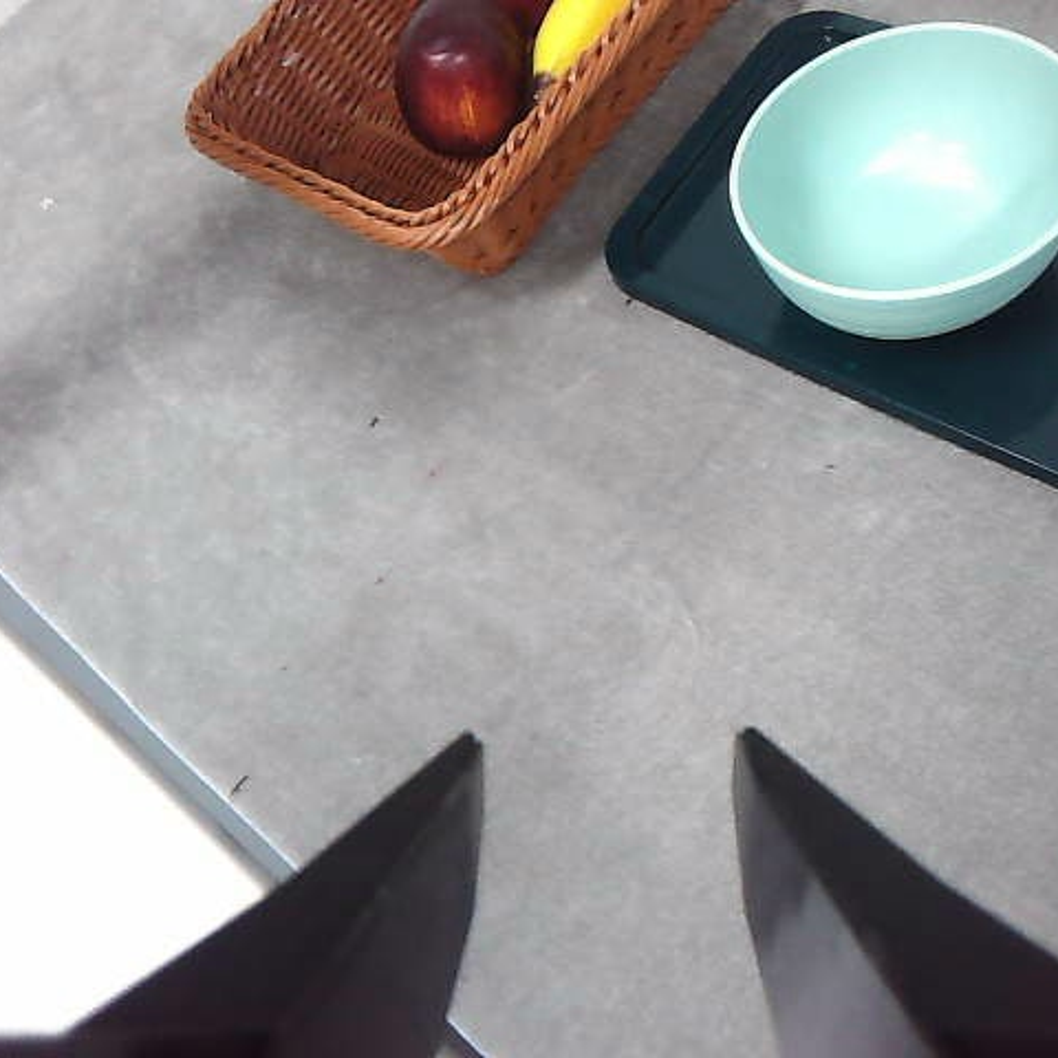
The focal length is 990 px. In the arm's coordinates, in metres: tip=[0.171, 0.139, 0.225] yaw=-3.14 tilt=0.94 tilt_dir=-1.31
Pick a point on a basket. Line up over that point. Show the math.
Basket: at (435, 210)
Where the gripper would land: (832, 961)
Offset right in the image ≈ -0.114 m
Offset up in the image ≈ 0.262 m
Image right, in the arm's axes = (cos(yaw), sin(yaw)) = (cos(-3.14), sin(-3.14)) = (-1.000, -0.002)
Image up, in the arm's axes = (-sin(yaw), cos(yaw)) = (0.002, -1.000)
Move = offset right · image right + offset up · image up = -0.114 · (-1.000, -0.002) + 0.262 · (0.002, -1.000) = (0.115, -0.262) m
Goal = tip + move = (0.171, 0.139) + (0.115, -0.262) = (0.286, -0.123) m
Length of the move = √(0.115² + (-0.262)²) = 0.286 m
Lined up already (within 0.02 m)? 0.286 ≥ 0.02, so no
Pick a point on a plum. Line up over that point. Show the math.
Plum: at (459, 73)
Where the gripper would land: (832, 961)
Offset right in the image ≈ -0.110 m
Offset up in the image ≈ 0.342 m
Image right, in the arm's axes = (cos(yaw), sin(yaw)) = (cos(-3.14), sin(-3.14)) = (-1.000, -0.002)
Image up, in the arm's axes = (-sin(yaw), cos(yaw)) = (0.002, -1.000)
Move = offset right · image right + offset up · image up = -0.110 · (-1.000, -0.002) + 0.342 · (0.002, -1.000) = (0.111, -0.342) m
Goal = tip + move = (0.171, 0.139) + (0.111, -0.342) = (0.282, -0.203) m
Length of the move = √(0.111² + (-0.342)²) = 0.360 m
Lined up already (within 0.02 m)? 0.360 ≥ 0.02, so no
